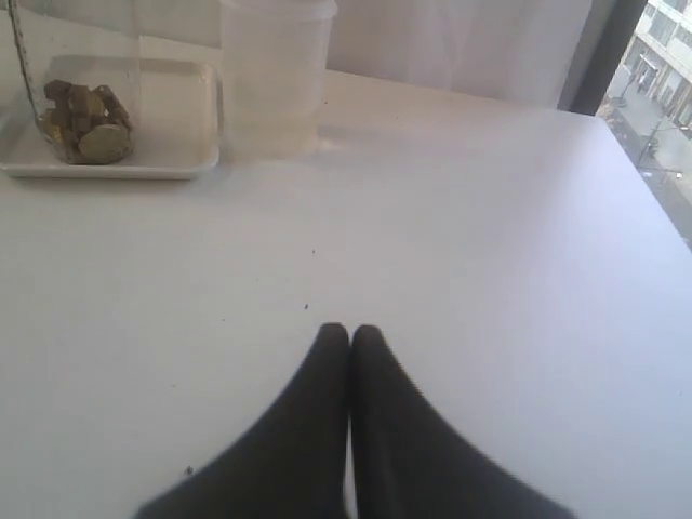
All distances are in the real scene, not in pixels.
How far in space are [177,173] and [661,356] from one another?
1.259ft

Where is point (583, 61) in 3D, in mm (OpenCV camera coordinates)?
(309, -226, 696)

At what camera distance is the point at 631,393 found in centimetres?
33.1

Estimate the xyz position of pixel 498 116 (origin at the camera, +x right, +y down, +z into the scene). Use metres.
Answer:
(0.195, -0.151, 0.677)

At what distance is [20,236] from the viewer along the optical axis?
368 millimetres

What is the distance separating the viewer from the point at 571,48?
673 mm

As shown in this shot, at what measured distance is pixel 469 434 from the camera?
29.2cm

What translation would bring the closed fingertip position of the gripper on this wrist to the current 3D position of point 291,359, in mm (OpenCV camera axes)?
(-33, 40, 195)

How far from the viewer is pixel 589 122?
706mm

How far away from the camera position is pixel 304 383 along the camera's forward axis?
0.090m

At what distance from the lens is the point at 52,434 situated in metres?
0.258

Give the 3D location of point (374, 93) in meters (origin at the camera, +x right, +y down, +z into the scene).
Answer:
(0.038, -0.181, 0.680)

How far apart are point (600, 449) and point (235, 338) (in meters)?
0.215

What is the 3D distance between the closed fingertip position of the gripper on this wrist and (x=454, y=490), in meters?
0.060

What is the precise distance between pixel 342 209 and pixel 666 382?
10.30 inches

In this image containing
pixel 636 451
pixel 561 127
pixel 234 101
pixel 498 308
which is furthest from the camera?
pixel 561 127

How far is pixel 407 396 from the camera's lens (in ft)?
0.285

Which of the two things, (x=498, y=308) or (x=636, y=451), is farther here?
(x=498, y=308)

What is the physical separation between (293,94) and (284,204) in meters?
0.100

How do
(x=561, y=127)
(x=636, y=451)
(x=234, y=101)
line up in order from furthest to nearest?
(x=561, y=127) → (x=234, y=101) → (x=636, y=451)

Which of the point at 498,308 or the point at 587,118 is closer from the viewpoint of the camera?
the point at 498,308

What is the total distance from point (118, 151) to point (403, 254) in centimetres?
25.6

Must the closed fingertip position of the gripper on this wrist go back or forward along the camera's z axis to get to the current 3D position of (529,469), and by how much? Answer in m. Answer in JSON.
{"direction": "forward", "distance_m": 0.159}

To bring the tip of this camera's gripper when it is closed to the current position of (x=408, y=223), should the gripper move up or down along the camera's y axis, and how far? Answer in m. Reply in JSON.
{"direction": "up", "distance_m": 0.044}

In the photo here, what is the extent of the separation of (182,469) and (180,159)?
11.56 inches

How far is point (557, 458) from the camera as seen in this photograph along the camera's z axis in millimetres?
287

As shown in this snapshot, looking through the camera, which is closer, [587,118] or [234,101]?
[234,101]
